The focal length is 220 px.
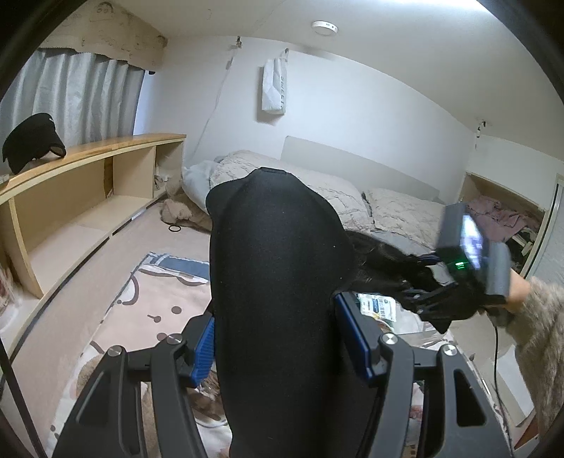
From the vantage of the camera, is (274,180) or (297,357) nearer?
(297,357)

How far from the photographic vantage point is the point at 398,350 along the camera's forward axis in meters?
0.06

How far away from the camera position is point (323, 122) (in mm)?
1058

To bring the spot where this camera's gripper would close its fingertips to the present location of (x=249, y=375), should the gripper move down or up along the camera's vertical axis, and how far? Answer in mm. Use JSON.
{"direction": "down", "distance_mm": 25}

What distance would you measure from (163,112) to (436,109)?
1.75 metres

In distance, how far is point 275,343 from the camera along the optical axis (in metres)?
0.09

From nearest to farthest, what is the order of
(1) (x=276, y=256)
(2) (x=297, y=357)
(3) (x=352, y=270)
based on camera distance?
(2) (x=297, y=357) → (1) (x=276, y=256) → (3) (x=352, y=270)

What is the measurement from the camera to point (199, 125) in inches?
40.39

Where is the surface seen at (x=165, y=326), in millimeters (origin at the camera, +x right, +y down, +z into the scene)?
(-246, 183, 394)

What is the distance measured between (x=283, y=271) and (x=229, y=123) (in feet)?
3.84

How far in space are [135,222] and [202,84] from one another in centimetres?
82.4

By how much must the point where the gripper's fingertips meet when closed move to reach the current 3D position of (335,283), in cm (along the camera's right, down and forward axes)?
(3.1, -1.1, -1.3)

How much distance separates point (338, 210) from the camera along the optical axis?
2.746 feet

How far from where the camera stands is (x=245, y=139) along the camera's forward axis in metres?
1.08

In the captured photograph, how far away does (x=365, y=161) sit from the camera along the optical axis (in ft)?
3.83

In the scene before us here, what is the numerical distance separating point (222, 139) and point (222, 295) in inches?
46.25

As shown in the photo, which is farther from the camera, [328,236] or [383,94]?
[383,94]

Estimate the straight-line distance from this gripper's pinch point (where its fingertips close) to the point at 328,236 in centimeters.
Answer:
4.8

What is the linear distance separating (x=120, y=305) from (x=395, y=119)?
1543 millimetres

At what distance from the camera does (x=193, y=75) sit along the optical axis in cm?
87.4

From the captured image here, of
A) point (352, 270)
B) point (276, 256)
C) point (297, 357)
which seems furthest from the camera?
point (352, 270)

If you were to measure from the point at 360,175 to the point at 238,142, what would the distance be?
2.433ft

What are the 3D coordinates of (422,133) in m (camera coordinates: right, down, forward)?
(0.945, -0.709, 1.073)

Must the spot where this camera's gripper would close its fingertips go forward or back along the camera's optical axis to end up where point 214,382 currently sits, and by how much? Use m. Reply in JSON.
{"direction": "forward", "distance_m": 0.173}

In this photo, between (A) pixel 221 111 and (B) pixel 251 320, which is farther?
(A) pixel 221 111

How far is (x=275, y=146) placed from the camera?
111.5 centimetres

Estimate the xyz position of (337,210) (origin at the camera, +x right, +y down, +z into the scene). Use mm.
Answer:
(230, -121, 836)
